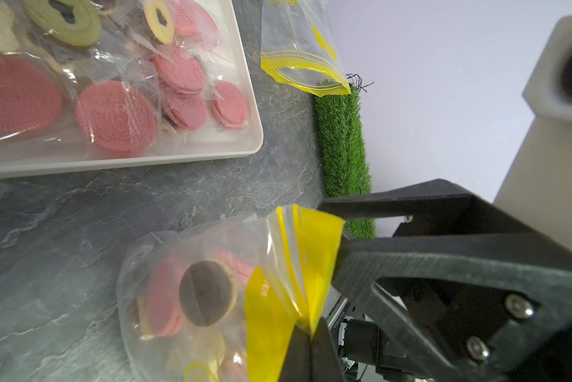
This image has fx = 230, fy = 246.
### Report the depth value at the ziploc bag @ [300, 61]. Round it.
About 34 centimeters.

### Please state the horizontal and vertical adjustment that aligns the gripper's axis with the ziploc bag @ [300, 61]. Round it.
1 centimeter to the left and 11 centimeters up.

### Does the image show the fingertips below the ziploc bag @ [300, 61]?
Yes.

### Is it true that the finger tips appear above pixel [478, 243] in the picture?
No.

